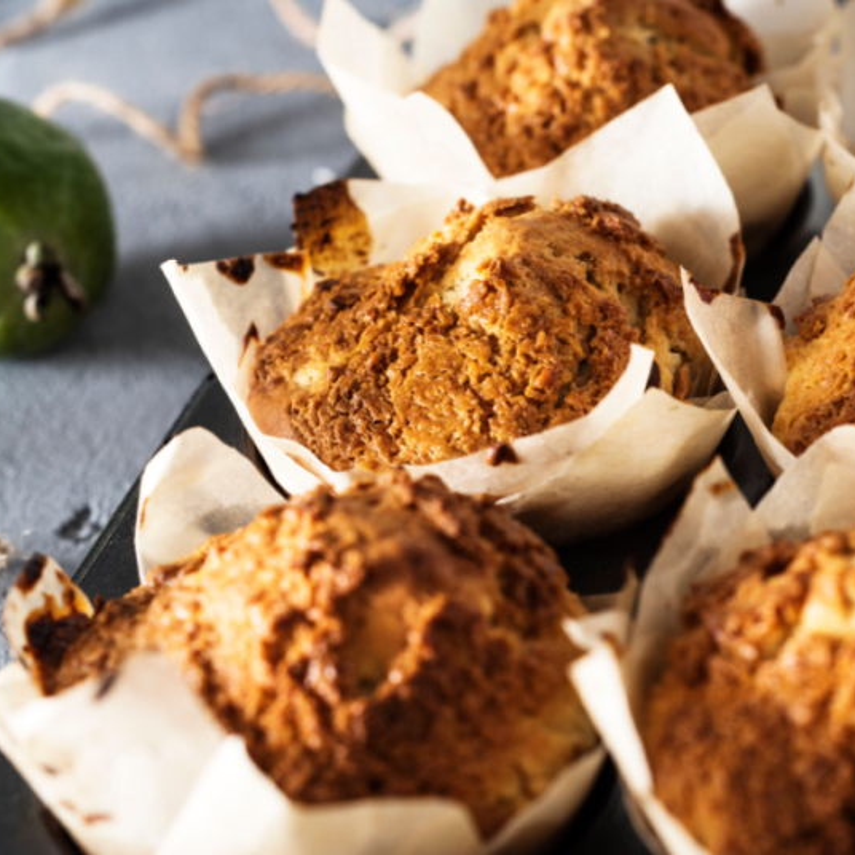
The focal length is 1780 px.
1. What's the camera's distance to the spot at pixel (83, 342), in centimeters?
37.6
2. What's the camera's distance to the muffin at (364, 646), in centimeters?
21.8
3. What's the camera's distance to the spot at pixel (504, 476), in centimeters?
25.8
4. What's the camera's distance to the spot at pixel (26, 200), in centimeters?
34.3
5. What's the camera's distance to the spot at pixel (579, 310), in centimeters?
27.2
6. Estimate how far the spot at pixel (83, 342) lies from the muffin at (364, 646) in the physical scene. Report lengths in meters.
0.184
